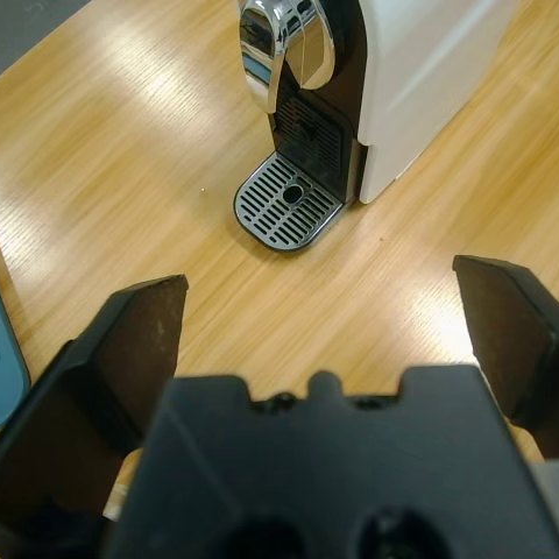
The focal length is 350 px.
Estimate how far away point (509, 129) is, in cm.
35.2
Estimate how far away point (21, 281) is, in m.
0.32
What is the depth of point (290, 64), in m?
0.18
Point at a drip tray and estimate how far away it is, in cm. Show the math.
Pixel: (281, 204)
Opposite edges: (248, 179), (317, 235)
Size in the image = sqrt((317 - 248)^2 + (235 - 179)^2) = 89 px
True size ≈ 8.2 cm
Depth = focal length * true size / size in the image = 350 * 8.2 / 89 = 32.2 cm
